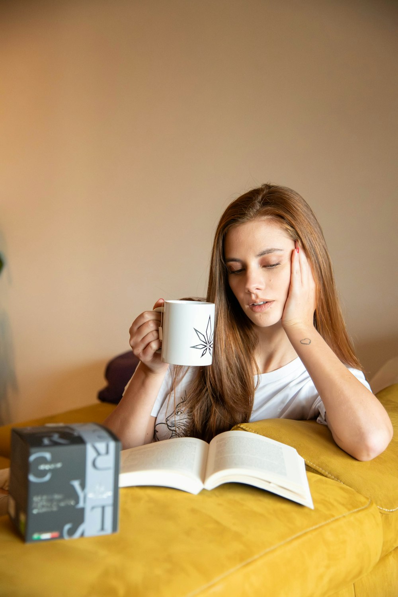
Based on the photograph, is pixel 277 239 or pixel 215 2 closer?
pixel 277 239

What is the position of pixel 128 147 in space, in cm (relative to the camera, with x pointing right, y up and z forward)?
(-39, 84, 265)

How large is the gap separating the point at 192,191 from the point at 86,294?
0.96 m

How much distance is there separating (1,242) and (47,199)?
0.51 m

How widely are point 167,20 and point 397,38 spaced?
118 cm

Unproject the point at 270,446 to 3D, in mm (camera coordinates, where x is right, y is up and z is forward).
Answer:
(126, -262, 844)

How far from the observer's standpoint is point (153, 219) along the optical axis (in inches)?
102

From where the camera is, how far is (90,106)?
111 inches

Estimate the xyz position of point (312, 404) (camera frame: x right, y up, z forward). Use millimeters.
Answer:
(293, -273, 1229)

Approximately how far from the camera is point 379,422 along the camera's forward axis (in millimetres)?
963

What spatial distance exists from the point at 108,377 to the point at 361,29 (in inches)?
74.0

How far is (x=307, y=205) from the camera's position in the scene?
1.28 m

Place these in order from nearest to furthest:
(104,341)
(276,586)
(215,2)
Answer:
(276,586), (215,2), (104,341)

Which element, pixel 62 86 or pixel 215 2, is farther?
pixel 62 86

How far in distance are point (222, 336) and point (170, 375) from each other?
0.58 feet

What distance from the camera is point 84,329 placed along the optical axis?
2.93m

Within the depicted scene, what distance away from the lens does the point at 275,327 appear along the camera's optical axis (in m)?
1.34

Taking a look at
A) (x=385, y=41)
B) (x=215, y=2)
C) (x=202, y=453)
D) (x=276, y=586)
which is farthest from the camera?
(x=215, y=2)

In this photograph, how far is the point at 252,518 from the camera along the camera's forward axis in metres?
0.69

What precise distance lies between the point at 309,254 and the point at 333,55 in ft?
3.94

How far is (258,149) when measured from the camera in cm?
218

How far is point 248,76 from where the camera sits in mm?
2195

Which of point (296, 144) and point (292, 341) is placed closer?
point (292, 341)
